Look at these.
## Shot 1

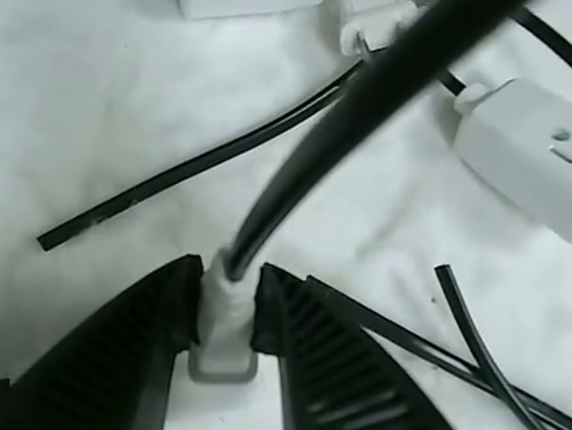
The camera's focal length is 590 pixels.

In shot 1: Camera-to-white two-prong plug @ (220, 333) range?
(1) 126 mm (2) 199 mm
1
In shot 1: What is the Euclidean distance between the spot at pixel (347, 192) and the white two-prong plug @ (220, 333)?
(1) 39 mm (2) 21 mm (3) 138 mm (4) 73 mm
4
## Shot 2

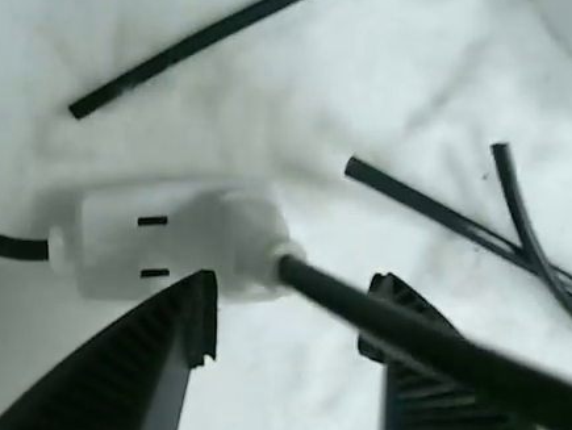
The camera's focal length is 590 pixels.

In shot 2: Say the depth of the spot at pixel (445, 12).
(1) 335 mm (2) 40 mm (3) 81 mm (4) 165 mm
4
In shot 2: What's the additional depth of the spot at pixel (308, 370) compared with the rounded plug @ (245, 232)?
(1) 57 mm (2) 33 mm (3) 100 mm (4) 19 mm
2
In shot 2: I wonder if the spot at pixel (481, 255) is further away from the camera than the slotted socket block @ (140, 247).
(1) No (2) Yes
2
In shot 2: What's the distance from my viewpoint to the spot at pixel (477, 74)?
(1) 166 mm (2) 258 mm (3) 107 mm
1
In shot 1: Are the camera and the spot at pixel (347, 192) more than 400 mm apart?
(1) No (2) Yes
1
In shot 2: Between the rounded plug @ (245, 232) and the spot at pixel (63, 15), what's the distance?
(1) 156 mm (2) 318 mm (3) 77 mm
3
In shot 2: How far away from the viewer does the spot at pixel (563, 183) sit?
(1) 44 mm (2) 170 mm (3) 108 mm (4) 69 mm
2
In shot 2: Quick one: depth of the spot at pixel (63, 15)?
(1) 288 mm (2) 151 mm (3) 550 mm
2
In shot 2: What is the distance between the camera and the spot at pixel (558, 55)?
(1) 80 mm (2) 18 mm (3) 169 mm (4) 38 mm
3
